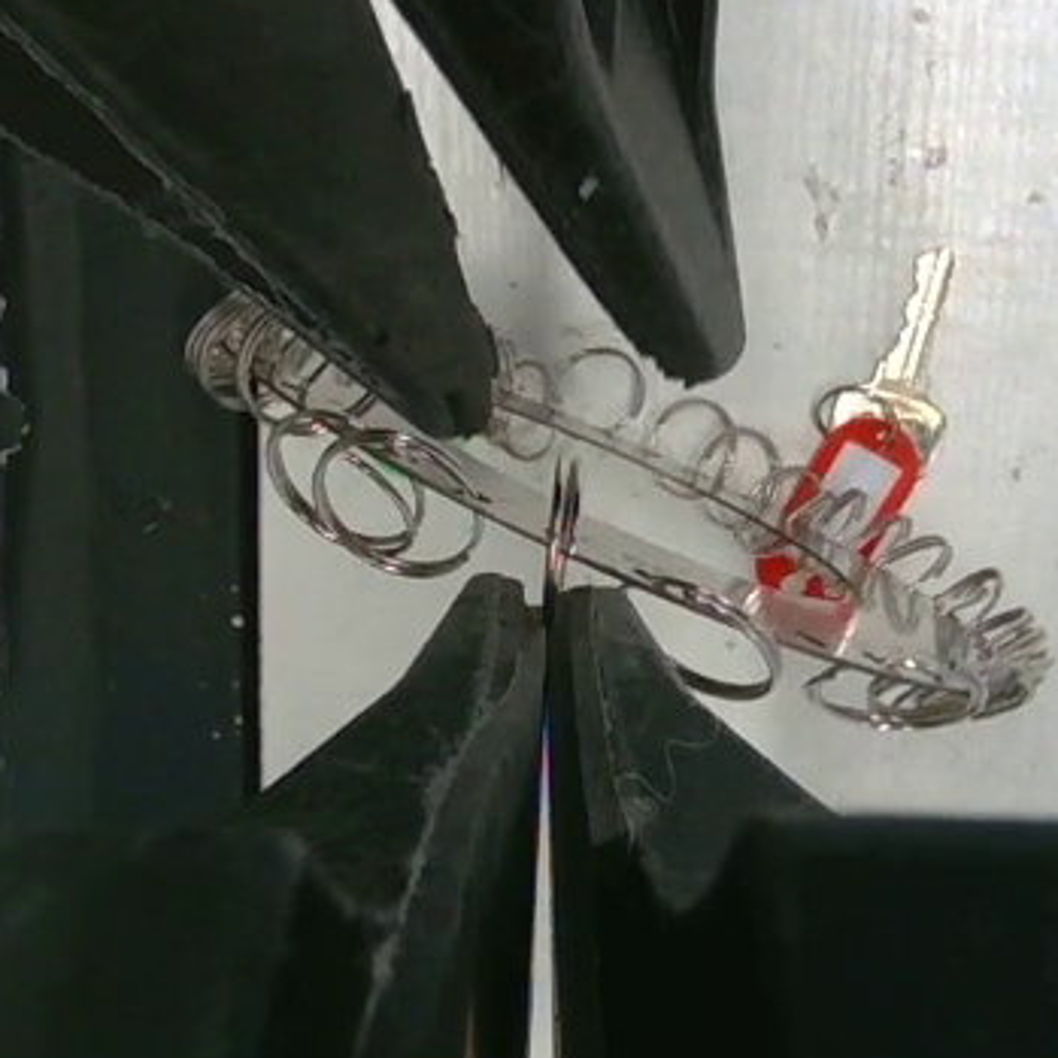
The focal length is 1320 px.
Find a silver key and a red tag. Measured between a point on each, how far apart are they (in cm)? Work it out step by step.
Silver key: pixel (895, 389), depth ≈ 29.4 cm
Red tag: pixel (868, 462), depth ≈ 29.6 cm
Difference in the image plane ≈ 1.7 cm
Depth difference = 29.6 − 29.4 = 0.2 cm
Total distance = √(difference in the image plane² + depth difference²) = √(1.7² + 0.2²) = 1.7 cm
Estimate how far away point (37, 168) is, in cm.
30.6
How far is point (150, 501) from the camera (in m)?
0.315
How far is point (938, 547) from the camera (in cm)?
29.7
